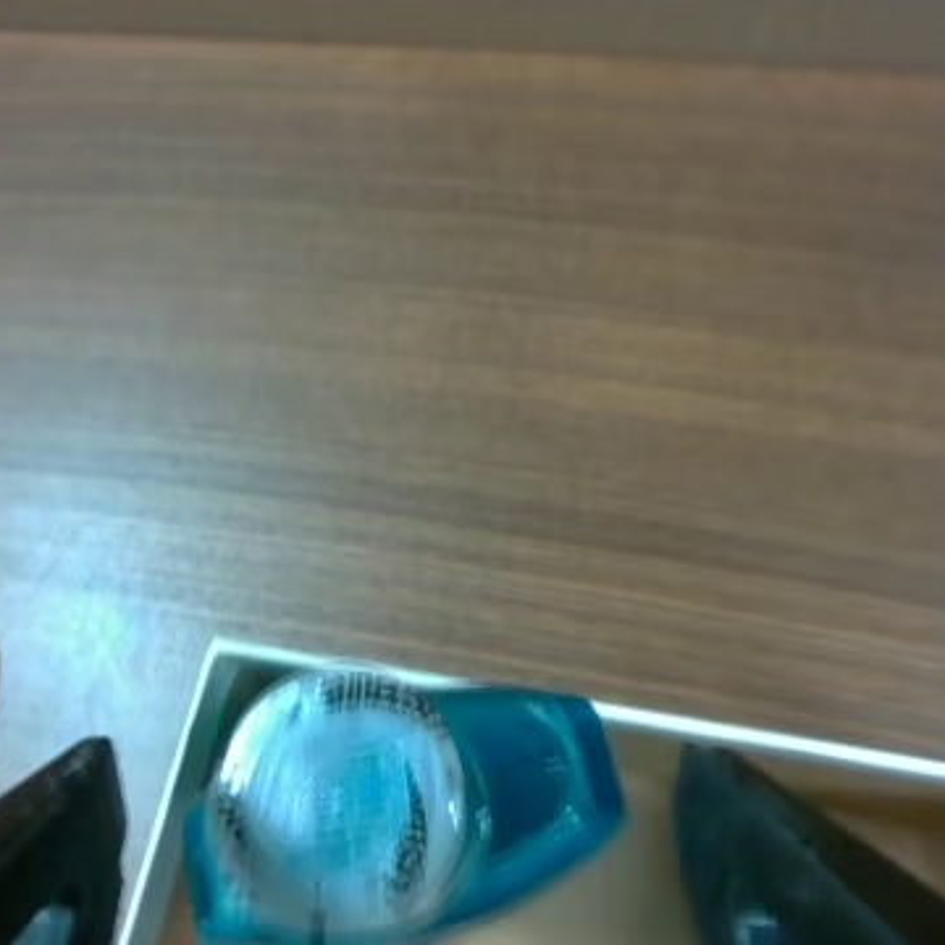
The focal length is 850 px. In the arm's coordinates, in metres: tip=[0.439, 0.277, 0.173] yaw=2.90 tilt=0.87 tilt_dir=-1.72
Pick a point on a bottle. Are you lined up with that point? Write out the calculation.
Bottle: pixel (405, 799)
Going straight down, the gripper lands at: (423, 787)
Gap right in the image ≈ -0.003 m
Gap up in the image ≈ -0.002 m
Image right, in the arm's axes = (cos(yaw), sin(yaw)) = (cos(2.90), sin(2.90)) = (-0.971, 0.239)
Image up, in the arm's axes = (-sin(yaw), cos(yaw)) = (-0.239, -0.971)
Move = gap right × image right + gap up × image up = -0.003 × (-0.971, 0.239) + (-0.002) × (-0.239, -0.971) = (0.003, 0.001) m
Goal = tip + move = (0.439, 0.277) + (0.003, 0.001) = (0.442, 0.278) m
Length of the move = √(0.003² + 0.001²) = 0.003 m
Lined up (within 0.02 m)? 0.003 < 0.02, so yes
